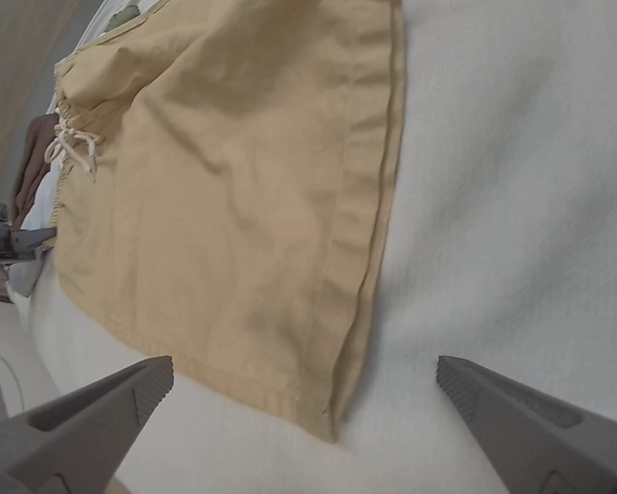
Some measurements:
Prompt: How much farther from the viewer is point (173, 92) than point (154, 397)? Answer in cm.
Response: 8.8

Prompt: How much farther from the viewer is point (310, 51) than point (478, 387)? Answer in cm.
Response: 6.3

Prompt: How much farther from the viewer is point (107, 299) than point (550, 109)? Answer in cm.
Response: 15.1

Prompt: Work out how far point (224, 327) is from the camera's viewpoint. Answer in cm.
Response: 15.4

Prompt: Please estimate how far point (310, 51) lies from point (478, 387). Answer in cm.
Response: 16.3

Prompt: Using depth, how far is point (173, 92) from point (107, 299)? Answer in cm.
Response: 19.3

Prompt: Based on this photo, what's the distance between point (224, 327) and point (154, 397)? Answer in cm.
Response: 7.3

